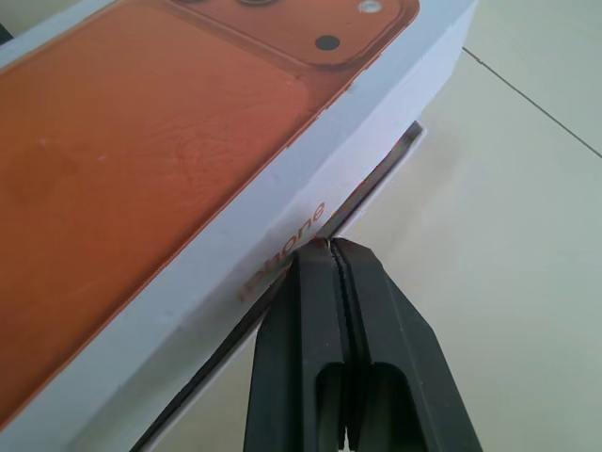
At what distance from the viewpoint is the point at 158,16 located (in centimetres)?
11.3

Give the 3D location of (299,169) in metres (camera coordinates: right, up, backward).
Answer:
(0.001, 0.013, -0.083)

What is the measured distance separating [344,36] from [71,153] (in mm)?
78

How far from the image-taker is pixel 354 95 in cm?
9.3

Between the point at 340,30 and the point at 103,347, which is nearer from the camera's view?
the point at 103,347

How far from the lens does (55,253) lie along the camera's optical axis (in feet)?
0.252

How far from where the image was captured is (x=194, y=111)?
0.093 meters

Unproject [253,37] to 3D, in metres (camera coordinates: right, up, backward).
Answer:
(-0.012, 0.054, -0.106)

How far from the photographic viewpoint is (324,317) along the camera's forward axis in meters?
0.065

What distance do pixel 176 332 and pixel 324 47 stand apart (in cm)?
8.2

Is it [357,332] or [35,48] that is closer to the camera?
[357,332]

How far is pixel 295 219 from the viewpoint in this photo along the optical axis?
8.6 centimetres

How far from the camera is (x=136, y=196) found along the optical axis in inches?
3.22

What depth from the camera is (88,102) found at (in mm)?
96

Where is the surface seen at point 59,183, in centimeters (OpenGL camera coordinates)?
(-5.5, 1.0, -8.5)

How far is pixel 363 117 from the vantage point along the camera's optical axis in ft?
0.294

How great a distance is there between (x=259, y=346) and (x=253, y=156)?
0.042 m

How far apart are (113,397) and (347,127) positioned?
73 millimetres

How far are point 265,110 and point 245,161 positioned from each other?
16 mm

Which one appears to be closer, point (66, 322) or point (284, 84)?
point (66, 322)

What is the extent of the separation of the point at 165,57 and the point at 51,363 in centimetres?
8.2
